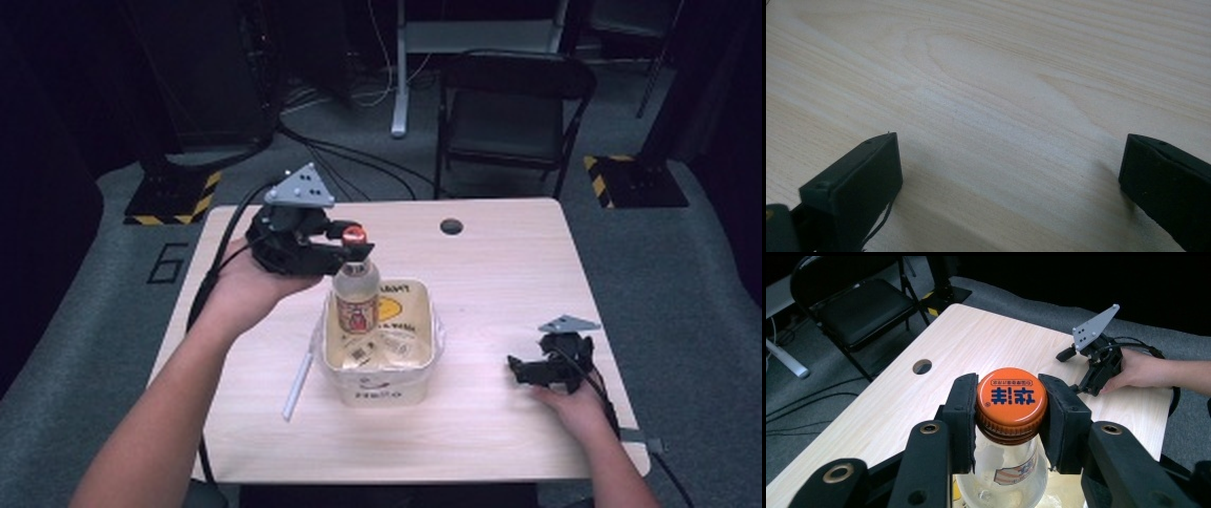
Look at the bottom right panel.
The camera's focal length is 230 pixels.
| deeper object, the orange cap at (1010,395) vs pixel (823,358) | pixel (823,358) |
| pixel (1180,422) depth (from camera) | 102 cm |
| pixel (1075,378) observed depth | 49 cm |
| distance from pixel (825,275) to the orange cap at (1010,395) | 98 cm |
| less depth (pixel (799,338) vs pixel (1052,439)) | pixel (1052,439) |
